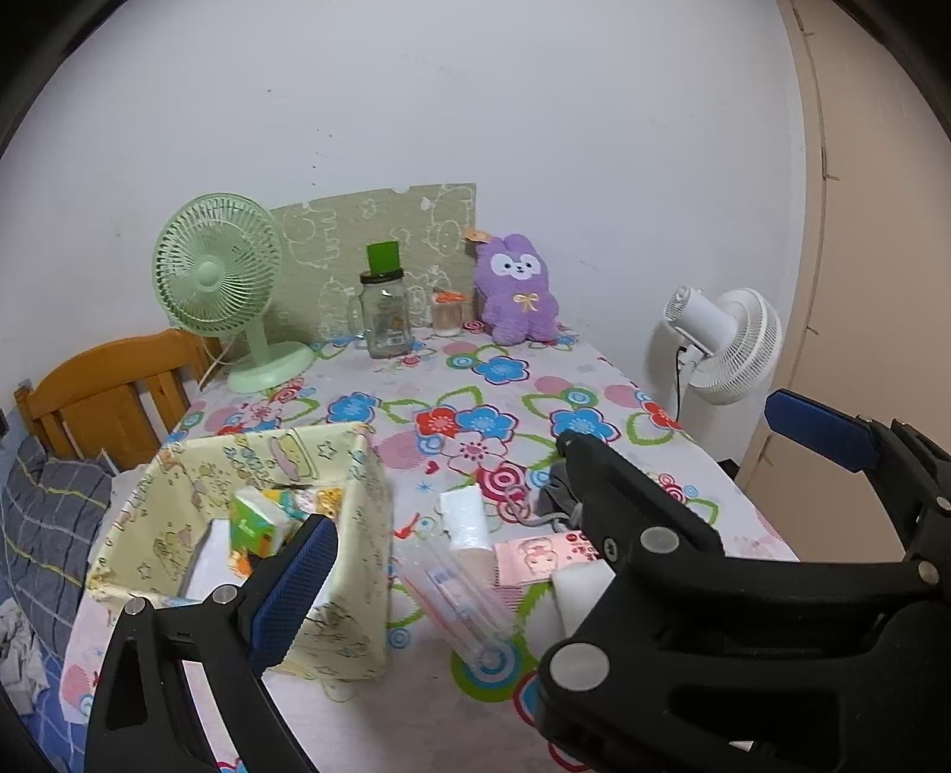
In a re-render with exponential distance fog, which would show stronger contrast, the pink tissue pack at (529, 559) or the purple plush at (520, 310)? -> The pink tissue pack
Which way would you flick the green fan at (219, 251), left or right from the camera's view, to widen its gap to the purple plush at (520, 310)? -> Left
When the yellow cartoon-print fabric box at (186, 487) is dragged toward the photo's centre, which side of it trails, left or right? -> Left
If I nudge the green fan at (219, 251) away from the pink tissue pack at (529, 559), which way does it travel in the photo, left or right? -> Left
